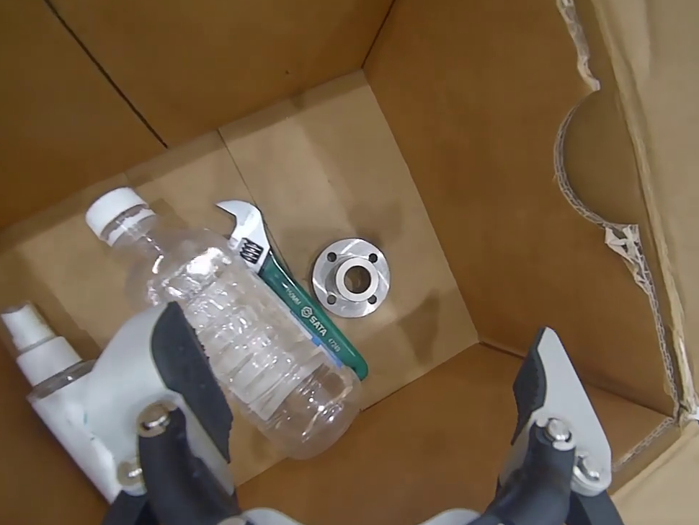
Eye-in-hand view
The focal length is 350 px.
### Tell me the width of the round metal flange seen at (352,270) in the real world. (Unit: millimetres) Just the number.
56

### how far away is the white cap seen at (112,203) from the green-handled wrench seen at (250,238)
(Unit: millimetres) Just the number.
77

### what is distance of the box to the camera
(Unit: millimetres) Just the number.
134

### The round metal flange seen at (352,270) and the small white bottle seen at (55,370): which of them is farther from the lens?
round metal flange

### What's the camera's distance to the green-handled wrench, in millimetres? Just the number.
227

